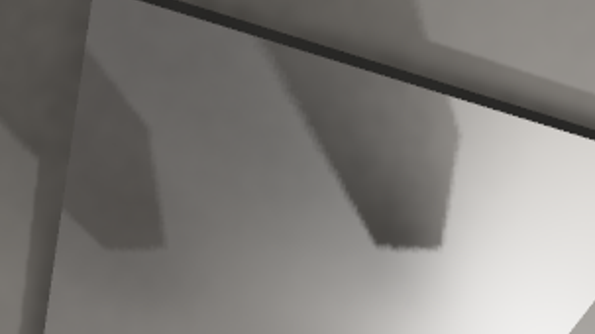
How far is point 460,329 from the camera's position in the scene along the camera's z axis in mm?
126

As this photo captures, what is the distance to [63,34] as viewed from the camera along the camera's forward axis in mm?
100

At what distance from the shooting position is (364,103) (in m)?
0.10

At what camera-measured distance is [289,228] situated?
113 mm

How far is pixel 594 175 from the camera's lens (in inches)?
4.22

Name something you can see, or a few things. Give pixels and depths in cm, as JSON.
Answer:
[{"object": "tile", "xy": [317, 236], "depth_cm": 11.4}]
